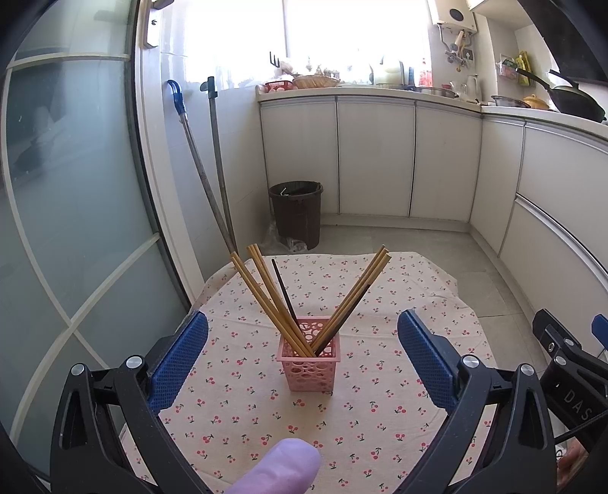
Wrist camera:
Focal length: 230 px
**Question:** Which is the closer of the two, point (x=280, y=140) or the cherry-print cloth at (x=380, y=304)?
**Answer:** Of point (x=280, y=140) and the cherry-print cloth at (x=380, y=304), nearest the camera position is the cherry-print cloth at (x=380, y=304).

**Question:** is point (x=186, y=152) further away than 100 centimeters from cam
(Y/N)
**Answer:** N

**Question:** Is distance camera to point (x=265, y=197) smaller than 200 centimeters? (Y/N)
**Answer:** Y

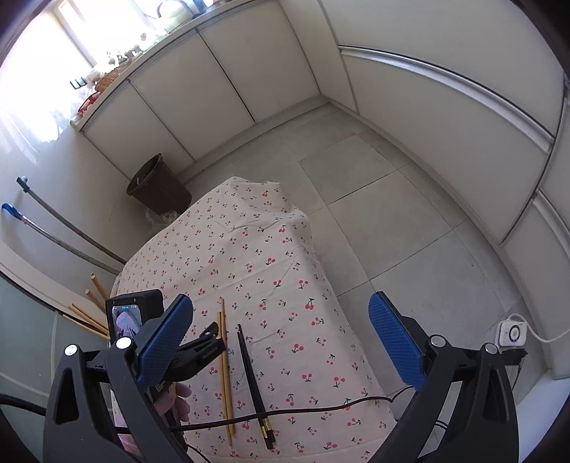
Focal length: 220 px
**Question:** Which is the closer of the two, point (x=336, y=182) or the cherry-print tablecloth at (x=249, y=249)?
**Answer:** Of point (x=336, y=182) and the cherry-print tablecloth at (x=249, y=249), nearest the camera position is the cherry-print tablecloth at (x=249, y=249).

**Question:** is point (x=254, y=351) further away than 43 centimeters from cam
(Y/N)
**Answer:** N

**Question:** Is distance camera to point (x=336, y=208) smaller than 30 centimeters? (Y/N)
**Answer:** N

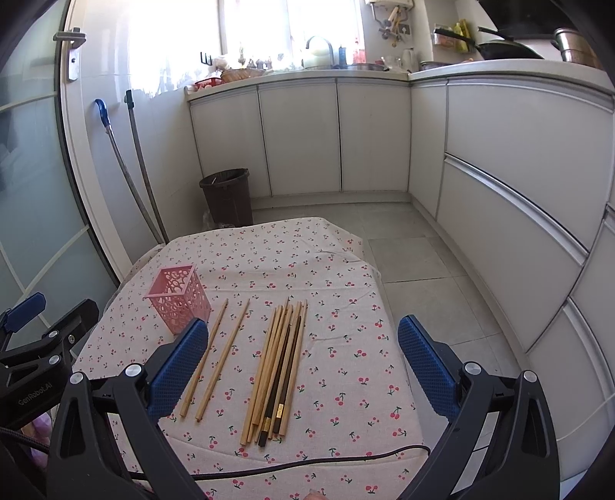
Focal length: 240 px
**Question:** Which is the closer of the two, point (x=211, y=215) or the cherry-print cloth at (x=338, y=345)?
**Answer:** Of point (x=211, y=215) and the cherry-print cloth at (x=338, y=345), nearest the camera position is the cherry-print cloth at (x=338, y=345).

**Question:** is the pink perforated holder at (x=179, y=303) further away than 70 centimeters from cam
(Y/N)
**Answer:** N

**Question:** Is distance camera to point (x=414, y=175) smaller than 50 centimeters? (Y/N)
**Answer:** N

